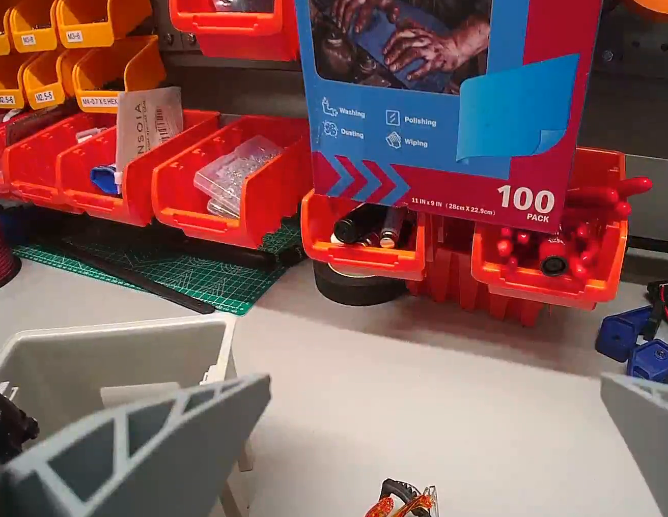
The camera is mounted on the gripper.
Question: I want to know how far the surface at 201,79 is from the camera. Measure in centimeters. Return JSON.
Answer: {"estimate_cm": 61.0}

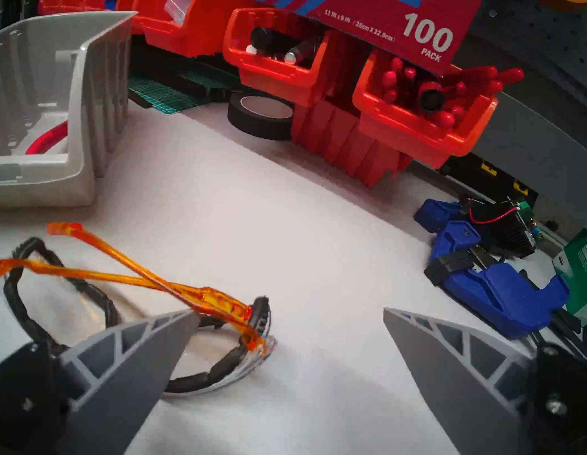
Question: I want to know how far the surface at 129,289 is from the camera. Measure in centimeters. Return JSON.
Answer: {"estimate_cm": 16.8}

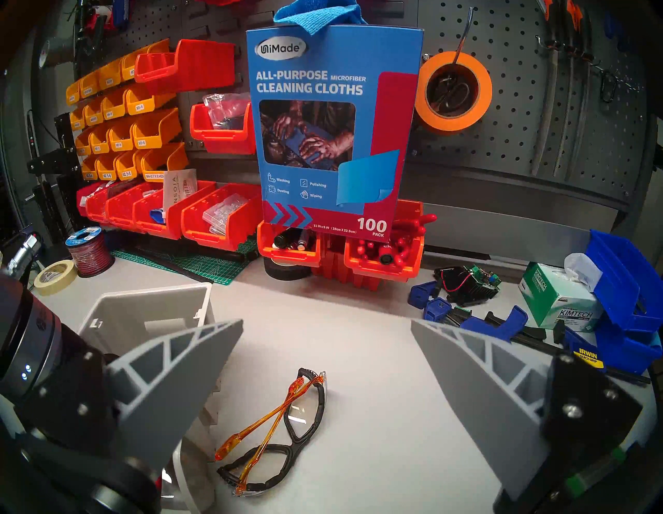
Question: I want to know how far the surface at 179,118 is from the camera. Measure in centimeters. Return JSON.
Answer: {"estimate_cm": 51.4}

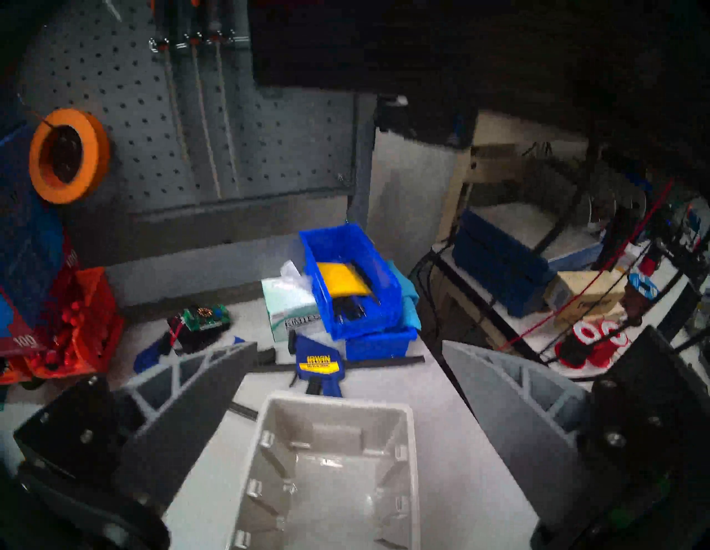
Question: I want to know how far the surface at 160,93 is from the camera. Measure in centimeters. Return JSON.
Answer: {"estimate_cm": 29.2}

